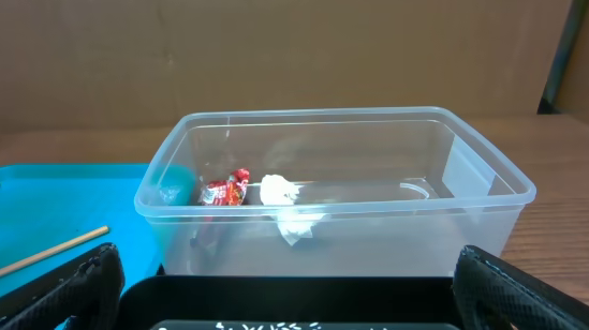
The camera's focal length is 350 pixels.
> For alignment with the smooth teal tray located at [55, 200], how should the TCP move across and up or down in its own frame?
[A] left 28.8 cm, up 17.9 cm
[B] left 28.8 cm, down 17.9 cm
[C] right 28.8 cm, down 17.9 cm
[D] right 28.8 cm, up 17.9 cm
[B] left 28.8 cm, down 17.9 cm
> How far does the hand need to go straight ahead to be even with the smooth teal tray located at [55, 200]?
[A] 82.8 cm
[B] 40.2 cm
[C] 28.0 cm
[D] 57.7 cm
[C] 28.0 cm
